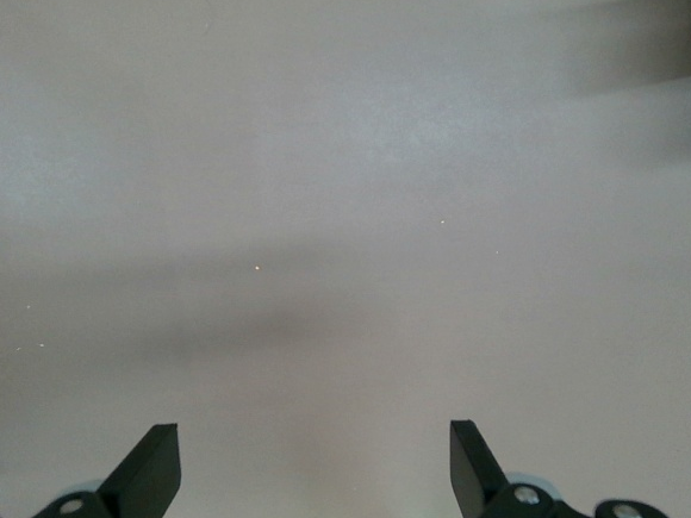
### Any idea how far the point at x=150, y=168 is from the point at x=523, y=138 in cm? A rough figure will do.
47

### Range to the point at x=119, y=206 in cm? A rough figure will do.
59

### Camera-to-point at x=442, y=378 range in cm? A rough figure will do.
63

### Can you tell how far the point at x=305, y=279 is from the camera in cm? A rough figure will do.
60

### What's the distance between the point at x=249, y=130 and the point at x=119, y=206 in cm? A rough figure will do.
20

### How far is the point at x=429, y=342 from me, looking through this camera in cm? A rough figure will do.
62

